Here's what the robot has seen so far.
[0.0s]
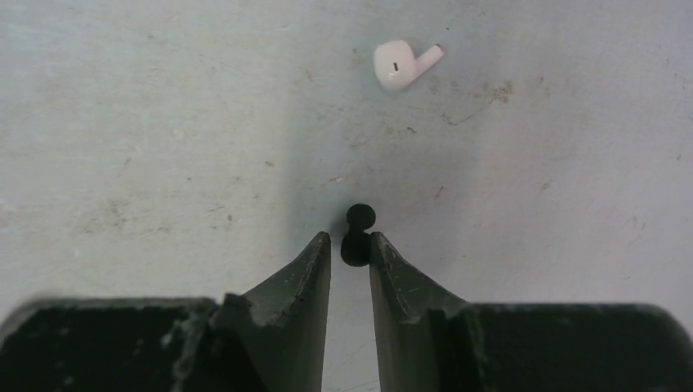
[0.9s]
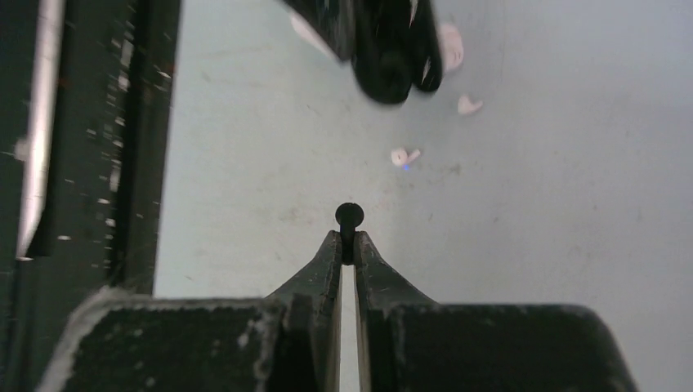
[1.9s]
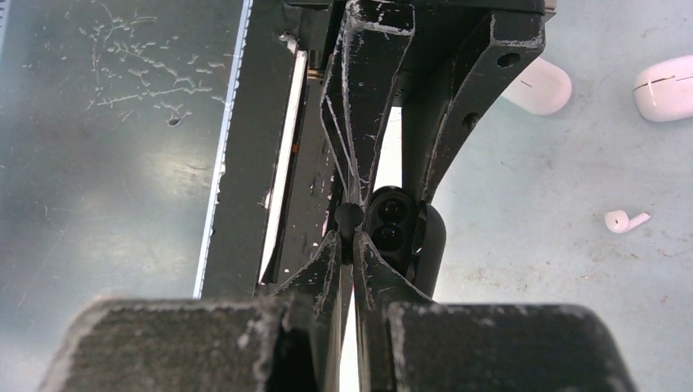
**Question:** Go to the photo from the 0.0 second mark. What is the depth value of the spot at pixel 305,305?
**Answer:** Around 8.7 centimetres.

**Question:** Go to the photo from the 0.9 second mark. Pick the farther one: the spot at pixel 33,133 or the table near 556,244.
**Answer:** It would be the table near 556,244.

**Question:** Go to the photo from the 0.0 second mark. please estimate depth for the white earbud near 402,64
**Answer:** About 12.7 centimetres.

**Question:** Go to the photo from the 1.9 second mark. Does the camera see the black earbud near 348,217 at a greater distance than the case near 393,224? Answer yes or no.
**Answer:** No.

